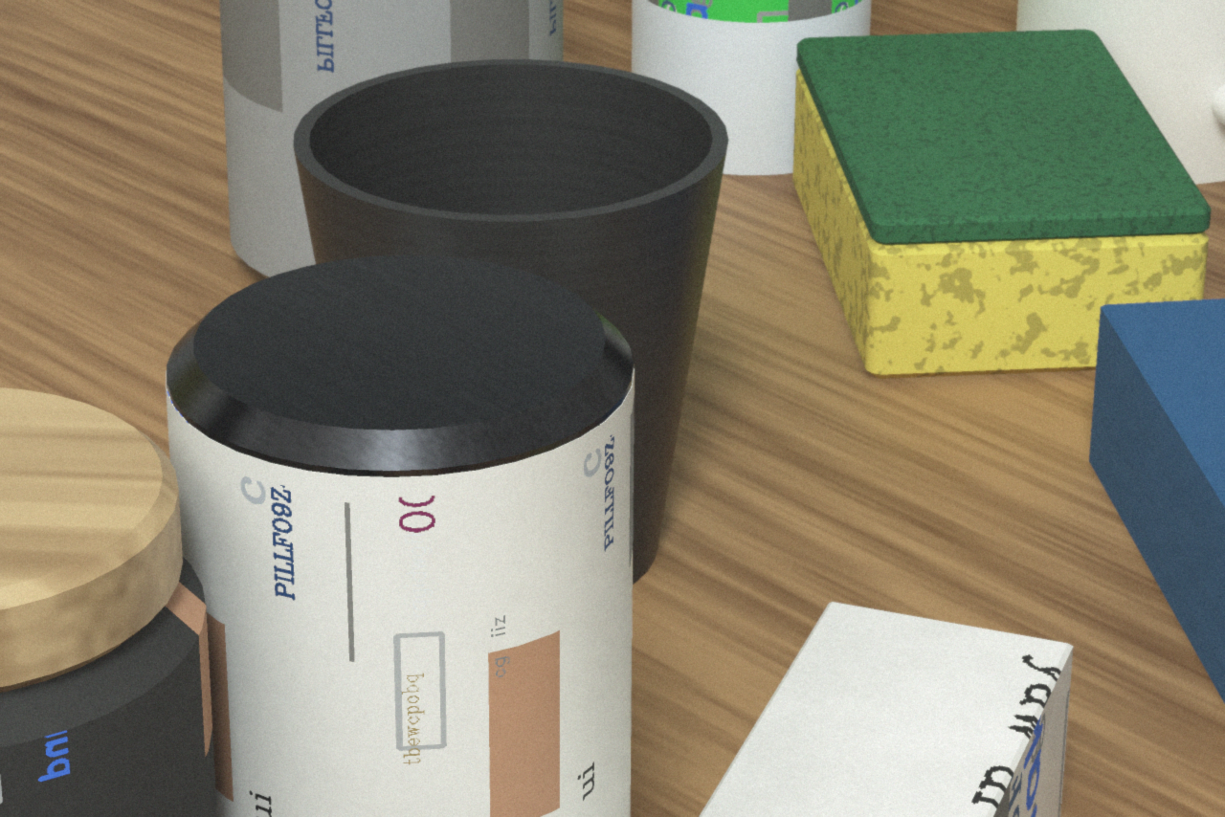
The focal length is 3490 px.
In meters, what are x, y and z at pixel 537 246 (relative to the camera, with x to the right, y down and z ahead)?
(-0.013, -0.029, 0.620)

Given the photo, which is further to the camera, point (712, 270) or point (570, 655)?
point (712, 270)

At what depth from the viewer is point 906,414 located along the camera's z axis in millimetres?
745

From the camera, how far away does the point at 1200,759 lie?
0.622 m

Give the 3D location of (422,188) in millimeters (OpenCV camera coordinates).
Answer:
(-38, -43, 690)

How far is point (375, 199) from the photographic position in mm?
626

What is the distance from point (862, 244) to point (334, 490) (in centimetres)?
31.0

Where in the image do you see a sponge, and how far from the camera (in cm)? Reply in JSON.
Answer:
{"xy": [988, 197], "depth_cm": 75.4}

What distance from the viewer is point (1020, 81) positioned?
0.817 metres

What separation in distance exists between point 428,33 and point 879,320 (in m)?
0.116

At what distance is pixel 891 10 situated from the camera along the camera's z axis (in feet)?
3.193

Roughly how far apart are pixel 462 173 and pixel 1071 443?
143mm

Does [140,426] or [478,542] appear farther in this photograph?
[140,426]

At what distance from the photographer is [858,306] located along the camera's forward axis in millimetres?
766

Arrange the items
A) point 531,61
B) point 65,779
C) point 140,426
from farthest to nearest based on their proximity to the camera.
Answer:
point 140,426 → point 531,61 → point 65,779

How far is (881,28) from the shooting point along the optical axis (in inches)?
37.80

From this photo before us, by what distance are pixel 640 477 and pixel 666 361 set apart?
25mm

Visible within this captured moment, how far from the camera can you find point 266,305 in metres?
0.501
